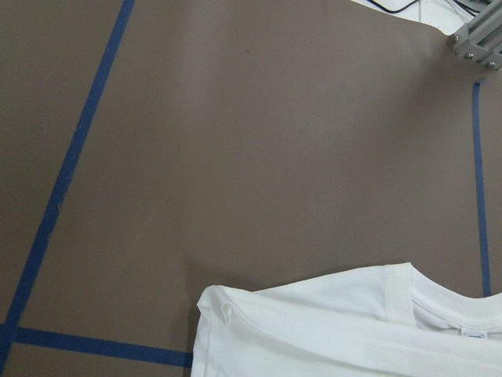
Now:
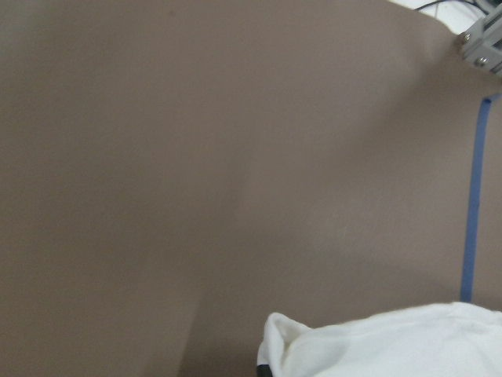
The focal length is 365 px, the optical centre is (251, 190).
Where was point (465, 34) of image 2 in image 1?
[455, 36]
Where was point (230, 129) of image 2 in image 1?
[308, 130]
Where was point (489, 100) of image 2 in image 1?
[478, 84]
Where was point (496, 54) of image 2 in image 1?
[481, 49]
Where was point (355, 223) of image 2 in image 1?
[402, 186]
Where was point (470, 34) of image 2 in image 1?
[458, 36]
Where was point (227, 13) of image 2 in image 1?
[287, 44]
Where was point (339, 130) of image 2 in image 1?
[380, 121]
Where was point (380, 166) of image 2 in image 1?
[412, 143]
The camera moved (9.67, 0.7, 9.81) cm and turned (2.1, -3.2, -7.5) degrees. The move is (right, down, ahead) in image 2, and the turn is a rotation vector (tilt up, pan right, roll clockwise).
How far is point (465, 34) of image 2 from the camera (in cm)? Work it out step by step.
Same point in image 1: (455, 36)
Lens distortion: small
With the camera's turn undone = (455, 36) rotated by (-2.1, 3.2, 7.5) degrees = (498, 76)
Parallax in y = 76 - 34 = 42 px
Pixels from centre = 76 - 190 = -114 px
Depth = (focal length * move down - pixels from centre * move ahead) / parallax = (365 * 0.7 - (-114) * 9.81) / 42 = (255.5 - (-1118.34)) / 42 = 1373.84 / 42 = 32.7 cm
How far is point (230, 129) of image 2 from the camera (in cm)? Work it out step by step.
Same point in image 1: (308, 130)
Lens distortion: small
With the camera's turn undone = (308, 130) rotated by (-2.1, 3.2, 7.5) degrees = (335, 152)
Parallax in x = 335 - 230 = 105 px
Pixels from centre = 335 - 251 = 84 px
Depth = (focal length * move right - pixels from centre * move ahead) / parallax = (365 * 9.67 - 84 * 9.81) / 105 = (3529.55 - 824.04) / 105 = 2705.51 / 105 = 25.8 cm
